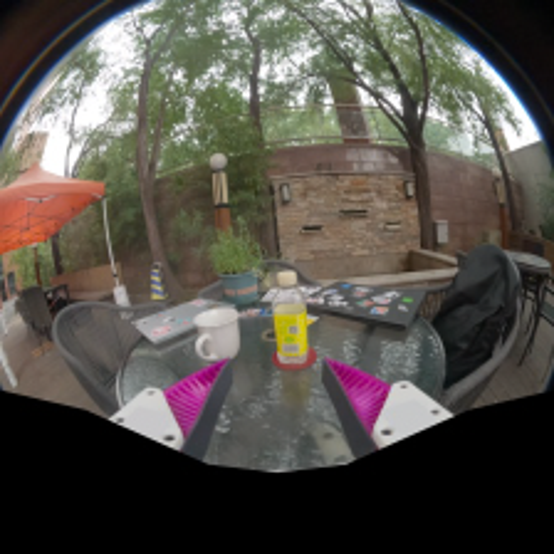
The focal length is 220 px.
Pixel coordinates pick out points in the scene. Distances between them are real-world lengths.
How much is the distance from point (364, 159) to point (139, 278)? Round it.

~4.5 meters.

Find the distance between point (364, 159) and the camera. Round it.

~3.0 meters.

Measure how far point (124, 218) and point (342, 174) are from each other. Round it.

~3.9 meters.

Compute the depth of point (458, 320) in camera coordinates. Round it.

~0.4 meters.

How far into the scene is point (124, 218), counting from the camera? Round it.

~3.1 meters.

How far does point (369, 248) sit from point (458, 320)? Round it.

~3.1 meters.

